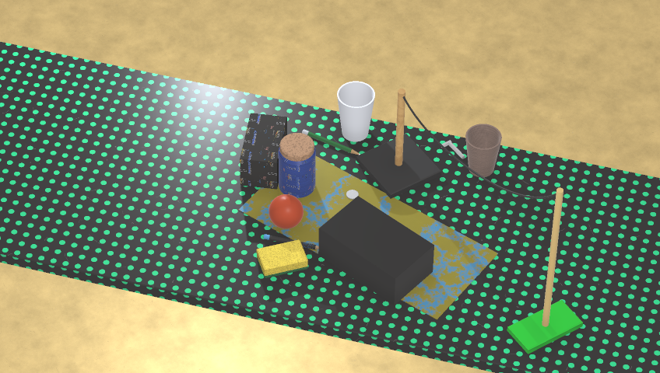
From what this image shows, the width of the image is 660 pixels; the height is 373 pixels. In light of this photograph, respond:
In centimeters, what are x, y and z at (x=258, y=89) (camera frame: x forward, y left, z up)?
(614.0, 17.1, 23.0)

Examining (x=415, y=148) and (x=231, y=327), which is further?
(x=231, y=327)

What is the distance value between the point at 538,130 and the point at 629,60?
333 mm

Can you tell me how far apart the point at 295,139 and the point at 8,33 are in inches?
59.55

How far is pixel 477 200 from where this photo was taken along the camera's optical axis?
16.471 ft

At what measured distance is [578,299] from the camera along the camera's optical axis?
4.849m

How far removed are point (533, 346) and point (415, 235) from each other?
1.023 feet

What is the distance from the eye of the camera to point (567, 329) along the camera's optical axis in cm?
478.0

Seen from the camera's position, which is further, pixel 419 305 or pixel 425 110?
pixel 425 110

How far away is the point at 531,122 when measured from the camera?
607.5 centimetres

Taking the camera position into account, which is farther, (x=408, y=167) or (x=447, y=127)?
(x=447, y=127)

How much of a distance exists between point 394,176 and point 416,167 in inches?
1.93

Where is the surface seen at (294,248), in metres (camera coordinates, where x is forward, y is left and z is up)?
(4.894, 0.067, -0.117)

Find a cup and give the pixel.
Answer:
(482, 148)

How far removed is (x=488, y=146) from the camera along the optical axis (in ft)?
16.620

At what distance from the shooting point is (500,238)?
4953 mm

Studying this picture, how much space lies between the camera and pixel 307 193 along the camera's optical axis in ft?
16.434

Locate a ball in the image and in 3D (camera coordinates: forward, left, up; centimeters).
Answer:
(286, 211), at (491.4, 8.4, -4.8)

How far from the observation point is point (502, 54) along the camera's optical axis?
20.447 feet
